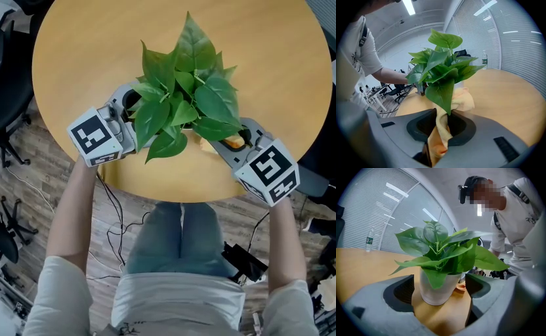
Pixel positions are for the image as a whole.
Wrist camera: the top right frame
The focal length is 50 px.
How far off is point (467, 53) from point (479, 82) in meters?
1.257

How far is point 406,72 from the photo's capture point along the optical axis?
8.106 feet

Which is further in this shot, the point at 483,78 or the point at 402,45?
the point at 402,45

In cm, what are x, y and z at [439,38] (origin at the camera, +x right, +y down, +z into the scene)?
(-0.4, -8.3, 7.2)

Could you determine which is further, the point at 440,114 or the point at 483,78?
the point at 483,78

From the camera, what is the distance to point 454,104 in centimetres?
9.9

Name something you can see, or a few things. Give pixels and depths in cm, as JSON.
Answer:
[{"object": "yellow-orange cloth", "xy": [462, 100], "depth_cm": 10.3}]

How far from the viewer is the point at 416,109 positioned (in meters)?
0.172

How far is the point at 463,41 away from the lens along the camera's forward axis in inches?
41.50

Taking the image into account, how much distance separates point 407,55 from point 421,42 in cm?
104.1

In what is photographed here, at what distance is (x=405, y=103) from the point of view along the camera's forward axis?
0.221 metres

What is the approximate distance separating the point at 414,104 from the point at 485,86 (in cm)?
36.0

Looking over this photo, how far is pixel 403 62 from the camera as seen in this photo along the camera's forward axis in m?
2.255

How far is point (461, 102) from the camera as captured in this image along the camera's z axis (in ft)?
0.334

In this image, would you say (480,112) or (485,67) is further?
(485,67)

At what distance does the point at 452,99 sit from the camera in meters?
0.101

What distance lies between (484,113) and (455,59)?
0.174m

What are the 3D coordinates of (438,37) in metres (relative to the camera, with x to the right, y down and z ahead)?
(-0.006, -0.083, 0.071)
